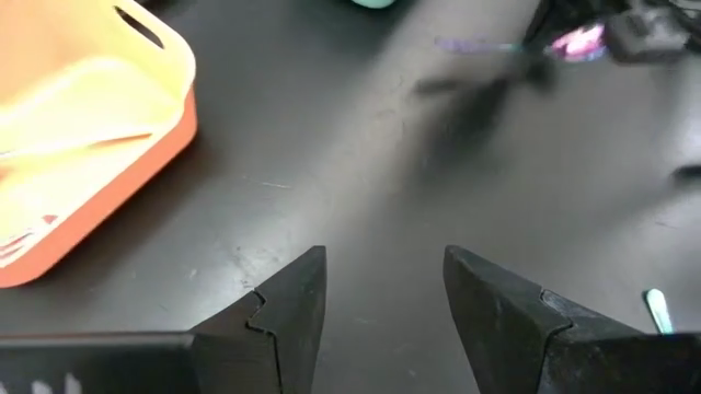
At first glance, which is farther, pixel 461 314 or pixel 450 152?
pixel 450 152

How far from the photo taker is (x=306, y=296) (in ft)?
0.25

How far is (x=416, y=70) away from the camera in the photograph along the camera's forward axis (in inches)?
14.23

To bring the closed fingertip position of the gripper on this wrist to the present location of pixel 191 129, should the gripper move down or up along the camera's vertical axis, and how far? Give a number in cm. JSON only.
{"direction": "up", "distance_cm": 7.3}

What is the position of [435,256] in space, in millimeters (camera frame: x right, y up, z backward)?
(67, -46, -293)

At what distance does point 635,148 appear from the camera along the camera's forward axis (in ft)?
1.23

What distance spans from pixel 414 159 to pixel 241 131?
0.507ft

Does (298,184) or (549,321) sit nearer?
(549,321)

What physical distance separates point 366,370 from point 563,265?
196 millimetres

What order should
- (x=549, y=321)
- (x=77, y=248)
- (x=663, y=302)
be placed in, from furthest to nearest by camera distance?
1. (x=663, y=302)
2. (x=77, y=248)
3. (x=549, y=321)

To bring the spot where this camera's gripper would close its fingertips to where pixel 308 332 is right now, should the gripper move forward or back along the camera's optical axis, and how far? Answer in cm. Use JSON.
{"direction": "back", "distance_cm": 2.8}

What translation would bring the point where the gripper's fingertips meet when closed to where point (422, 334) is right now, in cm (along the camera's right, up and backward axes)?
(4.2, -8.3, -15.9)

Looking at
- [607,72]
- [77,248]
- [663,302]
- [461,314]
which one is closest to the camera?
[461,314]

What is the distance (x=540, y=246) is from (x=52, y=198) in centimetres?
39.2

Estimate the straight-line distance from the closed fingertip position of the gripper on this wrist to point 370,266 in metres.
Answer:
0.17

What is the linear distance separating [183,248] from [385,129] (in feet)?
0.65

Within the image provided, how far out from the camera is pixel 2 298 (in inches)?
9.18

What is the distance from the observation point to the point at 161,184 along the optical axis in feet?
0.91

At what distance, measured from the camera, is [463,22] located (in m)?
0.40

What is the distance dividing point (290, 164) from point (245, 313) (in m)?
0.24

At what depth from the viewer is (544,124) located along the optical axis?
366mm

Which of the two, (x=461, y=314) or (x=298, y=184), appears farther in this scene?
(x=298, y=184)

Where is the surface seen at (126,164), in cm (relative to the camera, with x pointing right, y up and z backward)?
(-14.6, 2.3, -22.6)

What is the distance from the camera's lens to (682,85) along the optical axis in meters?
0.42

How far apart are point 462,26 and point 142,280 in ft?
1.31

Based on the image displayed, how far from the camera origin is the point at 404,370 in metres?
0.26

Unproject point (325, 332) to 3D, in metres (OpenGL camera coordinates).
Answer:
(-0.020, -0.096, -0.258)
